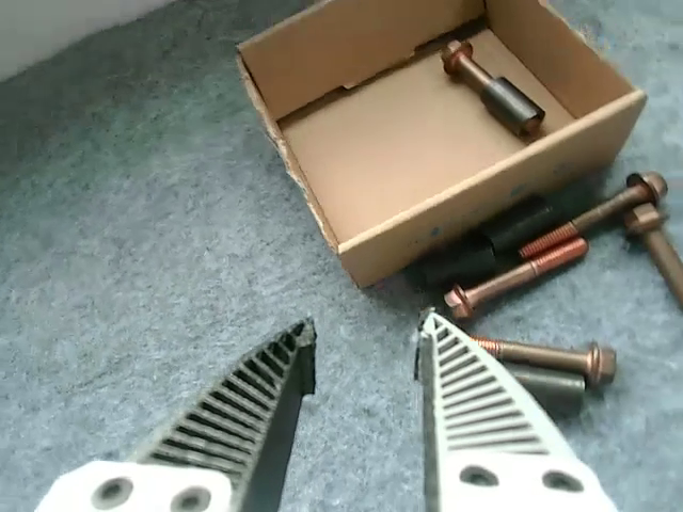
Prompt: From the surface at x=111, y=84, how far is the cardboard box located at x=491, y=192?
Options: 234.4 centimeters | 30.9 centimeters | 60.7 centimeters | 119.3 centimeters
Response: 30.9 centimeters

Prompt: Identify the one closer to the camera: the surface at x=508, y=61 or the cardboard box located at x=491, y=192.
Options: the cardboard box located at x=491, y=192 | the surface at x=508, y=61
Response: the cardboard box located at x=491, y=192

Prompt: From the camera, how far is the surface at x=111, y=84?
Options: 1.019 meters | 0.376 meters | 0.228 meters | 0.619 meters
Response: 0.376 meters

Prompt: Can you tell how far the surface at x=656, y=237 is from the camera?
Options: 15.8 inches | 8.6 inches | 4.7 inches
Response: 8.6 inches

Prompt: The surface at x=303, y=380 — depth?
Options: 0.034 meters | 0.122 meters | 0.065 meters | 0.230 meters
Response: 0.122 meters

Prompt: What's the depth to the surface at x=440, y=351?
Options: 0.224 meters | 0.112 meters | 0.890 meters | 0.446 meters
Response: 0.112 meters

